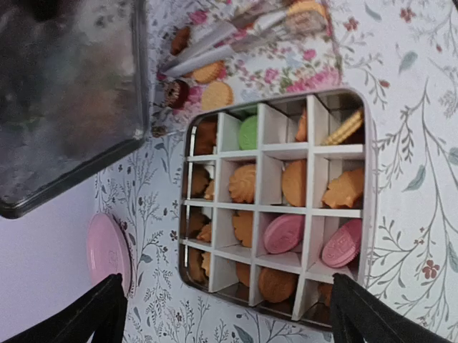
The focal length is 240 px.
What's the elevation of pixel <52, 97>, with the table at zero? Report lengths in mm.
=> 194
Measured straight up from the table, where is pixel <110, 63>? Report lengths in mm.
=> 154
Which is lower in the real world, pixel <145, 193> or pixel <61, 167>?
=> pixel <145, 193>
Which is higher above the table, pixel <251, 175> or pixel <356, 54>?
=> pixel <251, 175>
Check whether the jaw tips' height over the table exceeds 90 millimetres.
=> yes
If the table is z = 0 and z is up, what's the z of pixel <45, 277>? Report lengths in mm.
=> 132
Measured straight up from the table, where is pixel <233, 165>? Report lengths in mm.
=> 36
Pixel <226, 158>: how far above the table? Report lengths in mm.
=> 47
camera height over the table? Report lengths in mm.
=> 221
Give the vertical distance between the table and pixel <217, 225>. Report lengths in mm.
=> 46
